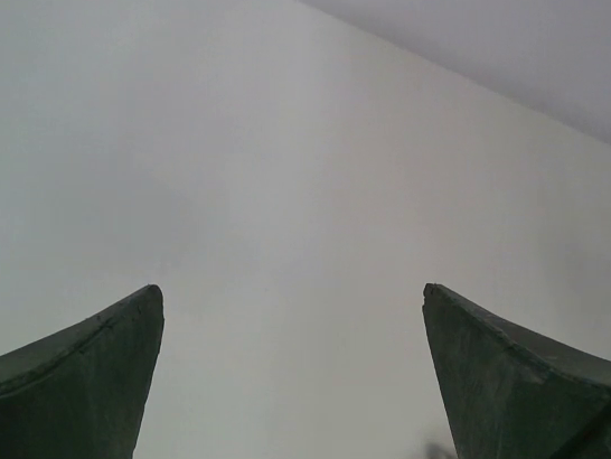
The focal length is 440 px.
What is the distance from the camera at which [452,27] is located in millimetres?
645

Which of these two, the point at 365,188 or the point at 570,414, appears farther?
the point at 365,188

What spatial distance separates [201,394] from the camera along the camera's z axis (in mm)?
346

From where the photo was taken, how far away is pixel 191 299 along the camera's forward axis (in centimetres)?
37.8

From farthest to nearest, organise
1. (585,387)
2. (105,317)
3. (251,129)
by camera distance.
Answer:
(251,129) > (105,317) > (585,387)

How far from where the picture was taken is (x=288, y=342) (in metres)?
0.393

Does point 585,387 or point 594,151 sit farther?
point 594,151

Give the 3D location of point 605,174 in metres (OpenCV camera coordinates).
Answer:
(0.503, -0.093, 0.731)

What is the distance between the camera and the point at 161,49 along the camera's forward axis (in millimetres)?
492

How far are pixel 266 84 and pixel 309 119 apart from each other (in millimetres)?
66

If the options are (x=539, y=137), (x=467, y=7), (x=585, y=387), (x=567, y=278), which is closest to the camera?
(x=585, y=387)

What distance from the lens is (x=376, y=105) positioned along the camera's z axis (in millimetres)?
588

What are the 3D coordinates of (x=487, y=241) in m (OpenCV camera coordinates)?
(0.229, 0.015, 0.549)

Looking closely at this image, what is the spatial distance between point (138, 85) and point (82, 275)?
0.217 metres

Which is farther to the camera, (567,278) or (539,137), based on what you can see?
(539,137)

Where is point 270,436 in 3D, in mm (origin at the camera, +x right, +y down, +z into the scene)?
(-29, 170, 351)

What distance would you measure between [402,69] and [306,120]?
0.211 m

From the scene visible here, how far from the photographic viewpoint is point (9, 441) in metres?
0.068

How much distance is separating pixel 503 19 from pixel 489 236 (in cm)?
32.0

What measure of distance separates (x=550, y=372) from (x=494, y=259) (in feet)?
1.642

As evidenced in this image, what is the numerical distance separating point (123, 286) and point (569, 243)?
58.0cm

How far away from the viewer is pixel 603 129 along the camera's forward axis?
775 mm

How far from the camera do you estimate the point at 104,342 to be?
102 millimetres
